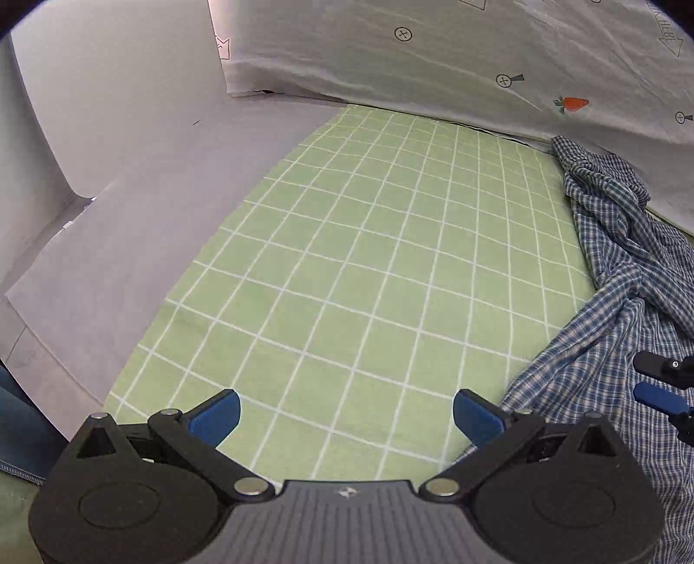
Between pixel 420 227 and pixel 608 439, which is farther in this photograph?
pixel 420 227

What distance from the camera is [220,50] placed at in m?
0.462

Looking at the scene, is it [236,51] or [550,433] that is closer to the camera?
[550,433]

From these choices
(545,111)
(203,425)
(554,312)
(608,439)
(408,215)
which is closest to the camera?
(608,439)

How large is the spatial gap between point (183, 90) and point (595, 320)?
66.4 cm

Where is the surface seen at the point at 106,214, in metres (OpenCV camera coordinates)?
(-0.294, -0.124, 0.303)

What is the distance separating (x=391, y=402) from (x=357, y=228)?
165 millimetres

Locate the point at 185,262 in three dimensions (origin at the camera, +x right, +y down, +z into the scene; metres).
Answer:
(-0.142, -0.047, 0.260)

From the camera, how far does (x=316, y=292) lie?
9.71 inches

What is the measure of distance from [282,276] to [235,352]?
0.246 ft

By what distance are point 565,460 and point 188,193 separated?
1.292 feet

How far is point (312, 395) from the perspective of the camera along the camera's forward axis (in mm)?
200

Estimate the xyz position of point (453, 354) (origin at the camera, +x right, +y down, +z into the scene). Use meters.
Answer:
(0.077, 0.027, 0.222)

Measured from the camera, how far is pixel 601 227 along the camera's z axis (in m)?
0.310

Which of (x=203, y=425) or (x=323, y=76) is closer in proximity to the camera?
(x=203, y=425)

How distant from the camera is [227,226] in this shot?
28.7 centimetres

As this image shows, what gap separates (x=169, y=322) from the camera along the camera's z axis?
0.223 metres

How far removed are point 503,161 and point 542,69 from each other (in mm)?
215

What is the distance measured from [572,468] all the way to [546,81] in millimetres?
616

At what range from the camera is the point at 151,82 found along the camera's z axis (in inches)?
13.50

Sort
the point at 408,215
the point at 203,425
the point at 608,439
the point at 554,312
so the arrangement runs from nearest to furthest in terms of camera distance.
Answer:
the point at 608,439, the point at 203,425, the point at 554,312, the point at 408,215

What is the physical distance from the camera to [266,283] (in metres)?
0.249

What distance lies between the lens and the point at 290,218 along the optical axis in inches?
11.68
